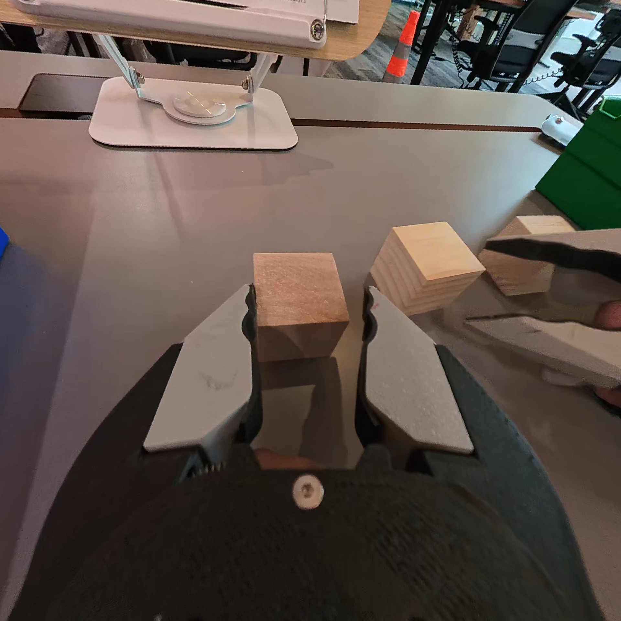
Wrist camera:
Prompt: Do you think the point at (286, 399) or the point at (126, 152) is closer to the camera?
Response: The point at (286, 399).

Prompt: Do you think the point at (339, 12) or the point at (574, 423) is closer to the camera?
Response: The point at (574, 423).

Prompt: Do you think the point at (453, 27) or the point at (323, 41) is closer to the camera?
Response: The point at (323, 41).

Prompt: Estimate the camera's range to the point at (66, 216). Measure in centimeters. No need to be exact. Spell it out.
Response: Twenty-one centimetres.

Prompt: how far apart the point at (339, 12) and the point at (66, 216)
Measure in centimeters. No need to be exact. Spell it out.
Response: Twenty-eight centimetres.

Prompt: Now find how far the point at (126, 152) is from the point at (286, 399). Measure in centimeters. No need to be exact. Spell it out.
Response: Thirty centimetres.

